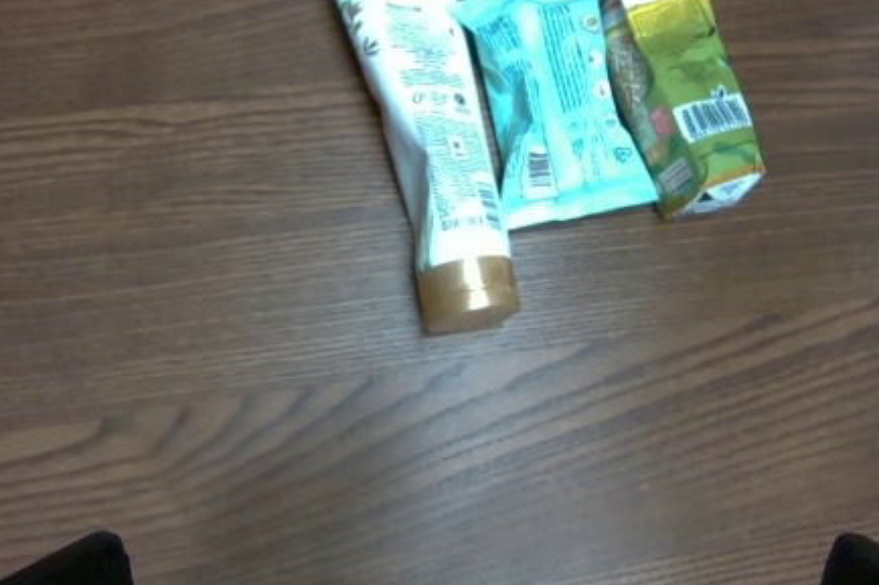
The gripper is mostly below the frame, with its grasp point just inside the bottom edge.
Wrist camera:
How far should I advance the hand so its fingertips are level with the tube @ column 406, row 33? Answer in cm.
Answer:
Approximately 30 centimetres.
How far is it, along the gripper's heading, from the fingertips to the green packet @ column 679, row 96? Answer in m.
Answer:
0.27 metres or so.
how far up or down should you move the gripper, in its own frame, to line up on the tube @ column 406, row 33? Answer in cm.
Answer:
You'd move 6 centimetres up.
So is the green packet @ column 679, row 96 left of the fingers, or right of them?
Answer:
That's right.
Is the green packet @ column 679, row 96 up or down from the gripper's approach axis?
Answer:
You'd move up.
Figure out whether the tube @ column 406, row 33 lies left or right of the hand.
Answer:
Left, as far as I can tell.
